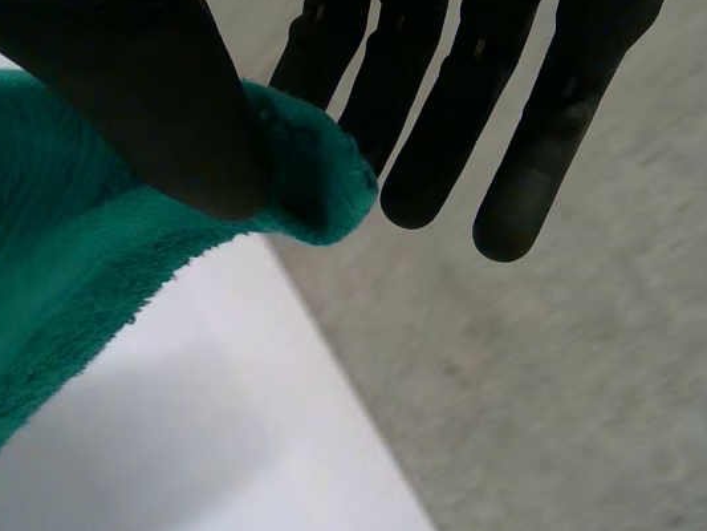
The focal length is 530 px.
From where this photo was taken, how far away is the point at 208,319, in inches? 17.3 inches
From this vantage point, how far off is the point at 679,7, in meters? 0.456 meters
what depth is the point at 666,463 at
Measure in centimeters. 48.4 centimeters
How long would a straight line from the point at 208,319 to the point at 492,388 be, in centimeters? 29.1 centimeters
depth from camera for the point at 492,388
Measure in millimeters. 536 millimeters
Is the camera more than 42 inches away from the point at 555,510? no
